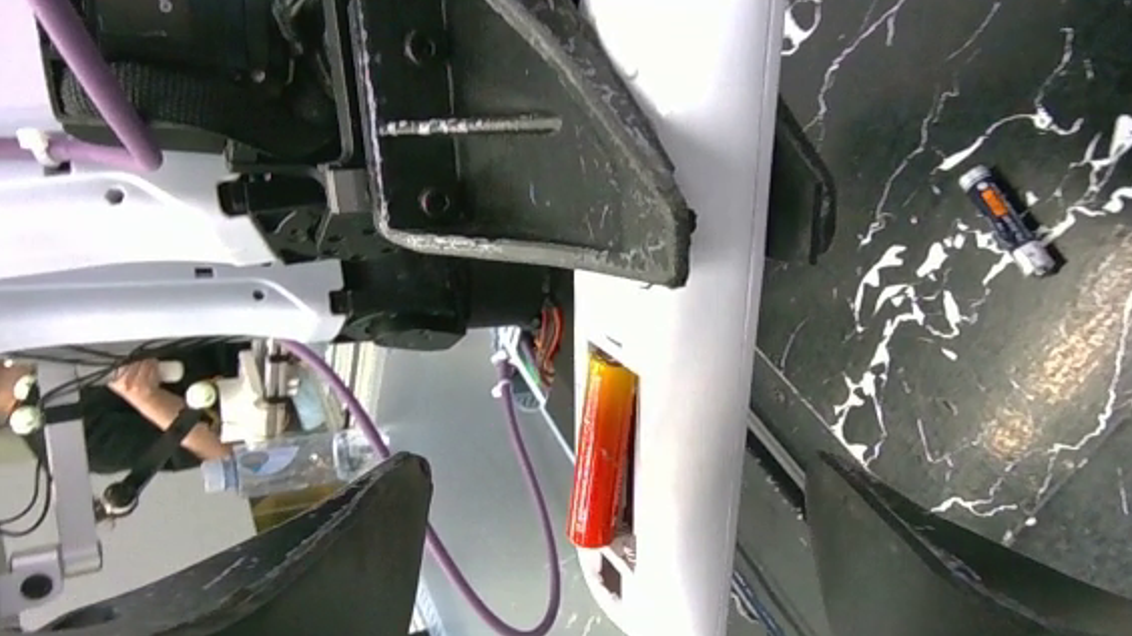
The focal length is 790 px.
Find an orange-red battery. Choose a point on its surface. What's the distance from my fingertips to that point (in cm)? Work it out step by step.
Where the fingertips would meet: at (620, 470), depth ~ 14.9 cm
Orange-red battery: at (611, 388), depth ~ 15.0 cm
Forward = object depth - fingertip depth = 15.0 - 14.9 = 0.1 cm
Right of the fingertips ~ -0.2 cm
Down from the fingertips ~ -1.5 cm
Total distance = sqrt(forward**2 + right**2 + down**2) = sqrt(0.1**2 + (-0.2)**2 + (-1.5)**2) = 1.5 cm
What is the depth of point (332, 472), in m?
0.861
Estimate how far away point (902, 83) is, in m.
0.299
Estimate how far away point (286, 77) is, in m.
0.227
